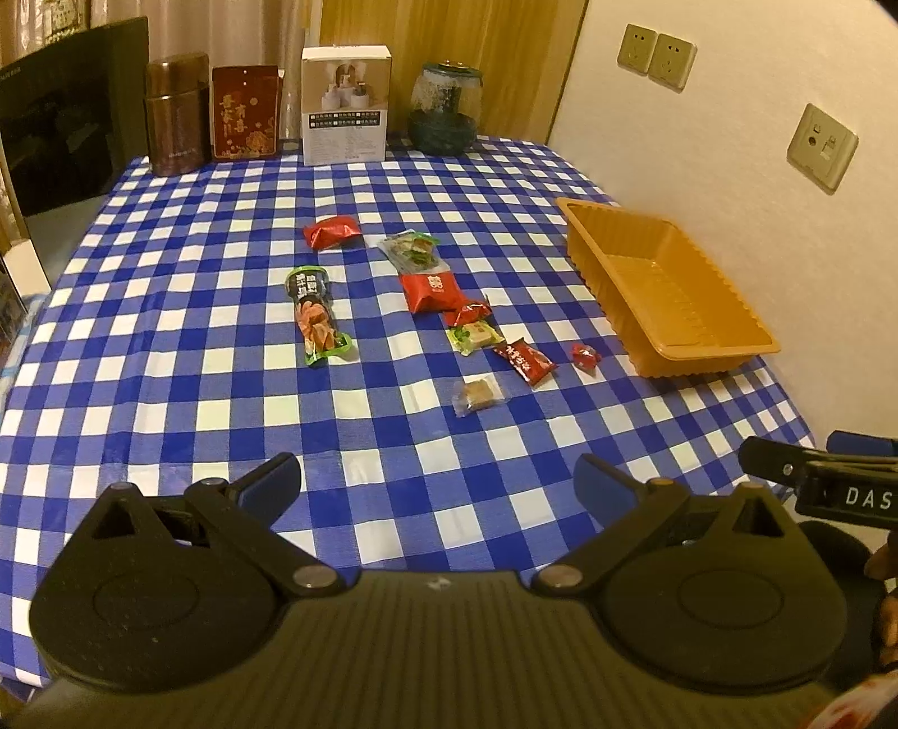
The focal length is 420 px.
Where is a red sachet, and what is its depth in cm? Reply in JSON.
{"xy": [525, 359], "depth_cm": 36.0}
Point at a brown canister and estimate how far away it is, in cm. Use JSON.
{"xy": [174, 111], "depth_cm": 46.2}
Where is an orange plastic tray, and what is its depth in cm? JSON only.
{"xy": [729, 351], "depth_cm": 33.6}
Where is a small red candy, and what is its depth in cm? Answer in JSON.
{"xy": [585, 356], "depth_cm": 36.9}
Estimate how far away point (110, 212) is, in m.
0.444
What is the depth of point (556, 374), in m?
0.371
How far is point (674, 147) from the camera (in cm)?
52.7
